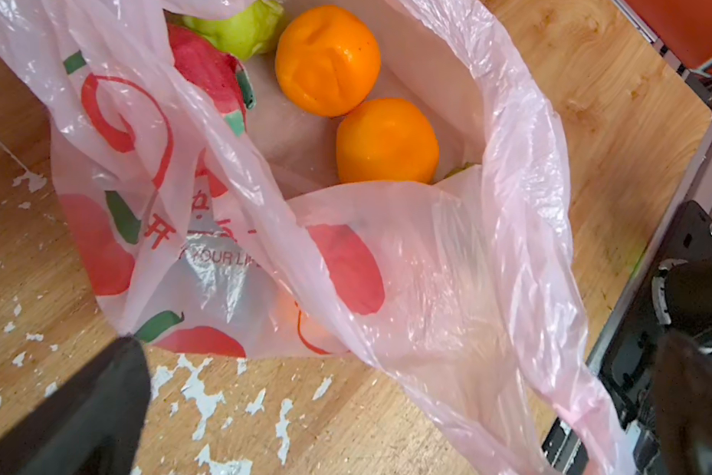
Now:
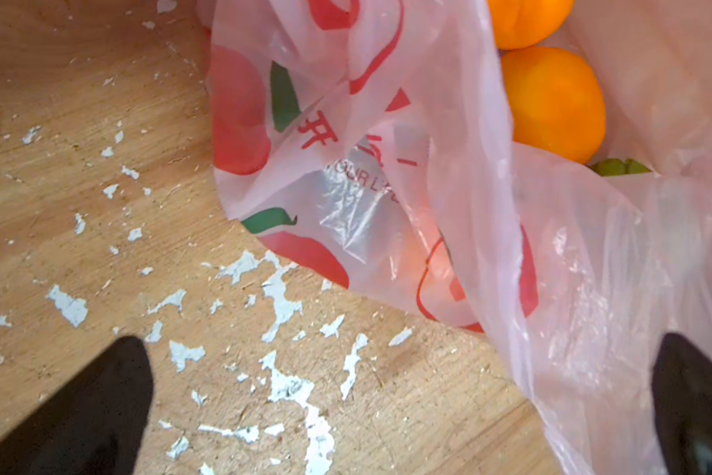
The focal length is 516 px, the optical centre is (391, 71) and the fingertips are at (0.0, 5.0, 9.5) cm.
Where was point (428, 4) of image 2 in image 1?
[170, 110]
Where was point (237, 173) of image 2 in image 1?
[115, 292]
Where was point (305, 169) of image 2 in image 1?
[164, 265]
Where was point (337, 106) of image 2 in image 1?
[162, 205]
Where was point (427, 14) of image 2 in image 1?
[175, 116]
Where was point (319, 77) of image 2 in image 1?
[141, 187]
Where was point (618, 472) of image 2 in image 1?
[487, 407]
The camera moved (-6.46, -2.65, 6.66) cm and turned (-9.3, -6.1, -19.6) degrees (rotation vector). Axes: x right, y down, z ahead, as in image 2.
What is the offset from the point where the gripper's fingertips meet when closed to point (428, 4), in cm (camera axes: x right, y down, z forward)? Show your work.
Match in image 1: (170, 110)
Lens distortion: small
Corrected for the turn = (170, 110) rotated by (9.3, 6.1, 19.6) degrees = (243, -38)
Parallax in x = 243 - 428 = -185 px
Pixels from centre = 243 - 391 = -148 px
Depth = (focal length · move right - pixels from centre · move ahead) / parallax = (516 · (-6.46) - (-148) · 6.66) / (-185) = (-3333.36 - (-985.68)) / (-185) = -2347.68 / (-185) = 12.7 cm
Right of the camera = (x - centre x) · depth / focal length = (428 - 391) · 12.7 / 516 = 0.9 cm
Down from the camera = (y - centre y) · depth / focal length = (4 - 71) · 12.7 / 516 = -1.6 cm
From the fingertips = (right, down, depth) - fingertips = (0.9, -1.6, 12.7) - (0.0, 5.0, 9.5) = (0.9, -6.6, 3.2) cm
Between the fingers? no
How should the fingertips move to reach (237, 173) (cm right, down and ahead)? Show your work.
Match in image 1: (115, 292)
Lens distortion: small
Corrected for the turn = (115, 292) rotated by (9.3, 6.1, 19.6) degrees = (152, 106)
Parallax in x = 152 - 237 = -85 px
Pixels from centre = 152 - 391 = -239 px
Depth = (focal length · move right - pixels from centre · move ahead) / parallax = (516 · (-6.46) - (-239) · 6.66) / (-85) = (-3333.36 - (-1591.74)) / (-85) = -1741.62 / (-85) = 20.5 cm
Right of the camera ≈ -6.1 cm
Down from the camera ≈ 3.8 cm
From the fingertips = (right, down, depth) - fingertips = (-6.1, 3.8, 20.5) - (0.0, 5.0, 9.5) = (-6.1, -1.2, 11.0) cm
Between the fingers? no
